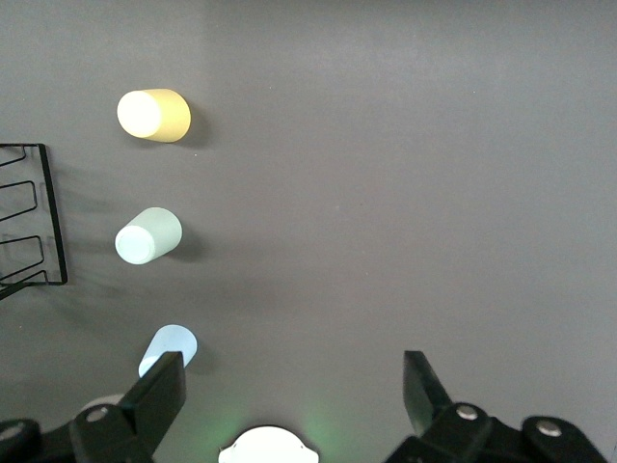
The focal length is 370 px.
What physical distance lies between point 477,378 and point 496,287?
0.180 metres

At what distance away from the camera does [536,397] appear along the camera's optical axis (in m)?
0.688

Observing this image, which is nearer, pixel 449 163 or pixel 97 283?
pixel 449 163

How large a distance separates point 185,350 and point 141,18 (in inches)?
19.86

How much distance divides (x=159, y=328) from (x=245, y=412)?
226mm

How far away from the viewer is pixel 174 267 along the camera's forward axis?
2.016ft

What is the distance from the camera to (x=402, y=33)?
0.519 metres

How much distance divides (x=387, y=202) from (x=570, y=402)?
0.529 meters

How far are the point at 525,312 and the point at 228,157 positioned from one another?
0.561 metres

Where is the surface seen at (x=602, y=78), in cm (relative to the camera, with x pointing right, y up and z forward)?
(42.2, 22.4, 53.7)

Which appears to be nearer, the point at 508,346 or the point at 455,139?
the point at 455,139

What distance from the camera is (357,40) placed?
52.2cm

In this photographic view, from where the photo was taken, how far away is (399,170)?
0.572 m

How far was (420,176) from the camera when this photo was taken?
0.575 metres

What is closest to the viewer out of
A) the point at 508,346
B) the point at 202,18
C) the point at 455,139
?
the point at 202,18

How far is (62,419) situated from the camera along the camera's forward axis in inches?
27.34

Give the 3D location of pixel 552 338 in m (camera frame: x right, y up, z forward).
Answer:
(0.428, -0.186, 0.654)

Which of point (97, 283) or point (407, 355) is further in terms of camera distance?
point (97, 283)

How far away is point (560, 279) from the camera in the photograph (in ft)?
2.045

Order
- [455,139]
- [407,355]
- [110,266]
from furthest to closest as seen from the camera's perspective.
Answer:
[110,266] > [455,139] > [407,355]

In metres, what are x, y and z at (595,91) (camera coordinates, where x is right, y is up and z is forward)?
(0.417, 0.208, 0.542)

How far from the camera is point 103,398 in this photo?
0.680 metres

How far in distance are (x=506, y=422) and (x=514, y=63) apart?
0.635 meters
